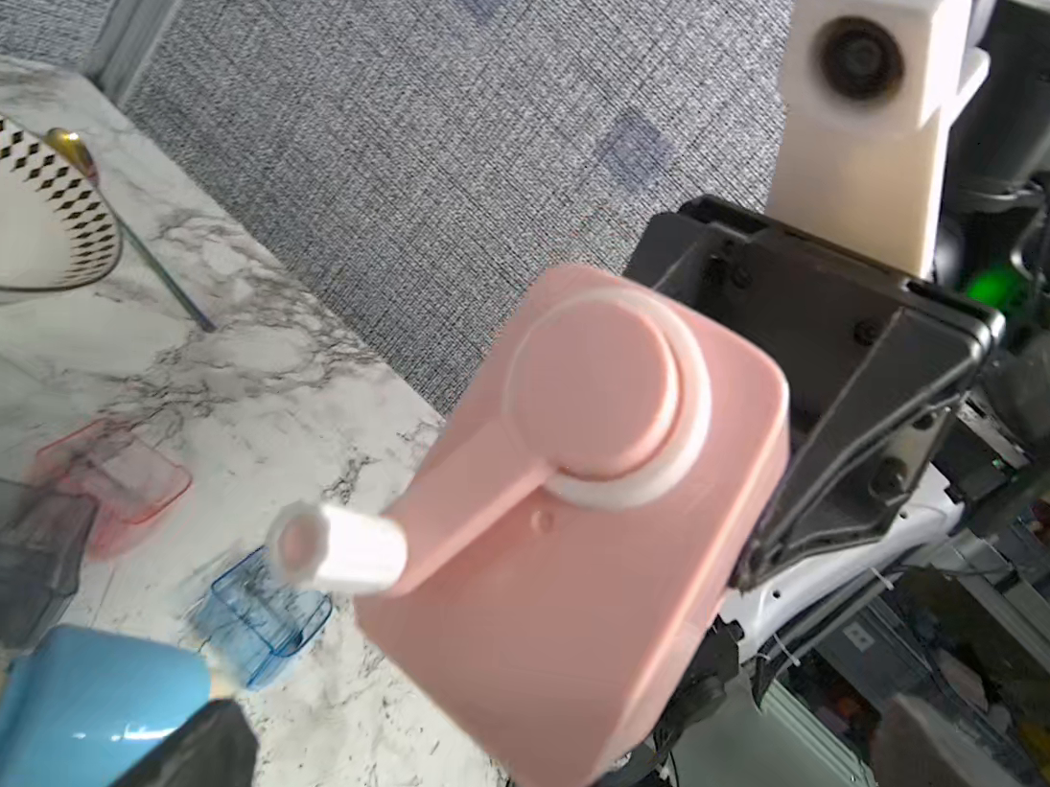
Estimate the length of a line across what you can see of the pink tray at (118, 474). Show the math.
Real size ≈ 6.8 cm
Edge pixels: (75, 432), (148, 528)
Apparent size = √((148 - 75)² + (528 - 432)²) = 121 px
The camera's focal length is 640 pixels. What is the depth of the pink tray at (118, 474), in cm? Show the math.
Distance = focal length · real size / apparent size = 640 · 6.8 / 121 = 36.0 cm
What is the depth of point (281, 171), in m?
0.730
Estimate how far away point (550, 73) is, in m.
0.669
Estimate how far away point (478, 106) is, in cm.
68.7
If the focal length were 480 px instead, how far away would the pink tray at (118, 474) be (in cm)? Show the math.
Distance = focal length · real size / apparent size = 480 · 6.8 / 121 = 27.0 cm
